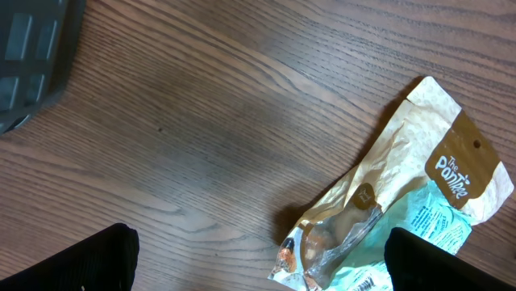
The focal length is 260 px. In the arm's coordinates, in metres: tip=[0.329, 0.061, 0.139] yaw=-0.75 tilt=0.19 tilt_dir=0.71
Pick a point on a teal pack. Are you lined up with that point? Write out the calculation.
Teal pack: at (422, 213)
Where the gripper would land: (254, 141)
Gap right in the image ≈ 0.128 m
Gap up in the image ≈ -0.043 m
Image right, in the arm's axes = (cos(yaw), sin(yaw)) = (cos(-0.75), sin(-0.75)) = (0.732, -0.682)
Image up, in the arm's axes = (-sin(yaw), cos(yaw)) = (0.682, 0.732)
Move = gap right × image right + gap up × image up = 0.128 × (0.732, -0.682) + (-0.043) × (0.682, 0.732) = (0.064, -0.119) m
Target = tip + move = (0.329, 0.061) + (0.064, -0.119) = (0.393, -0.058) m
Length of the move = √(0.064² + (-0.119)²) = 0.135 m
Lined up (within 0.02 m)? 0.135 ≥ 0.02, so no
